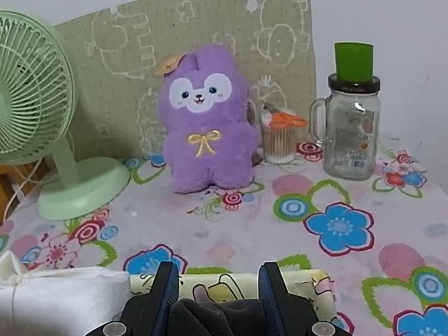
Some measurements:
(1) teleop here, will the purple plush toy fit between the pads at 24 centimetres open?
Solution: Yep
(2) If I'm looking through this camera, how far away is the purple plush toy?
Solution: 41.1 centimetres
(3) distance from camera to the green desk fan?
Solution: 27.9 centimetres
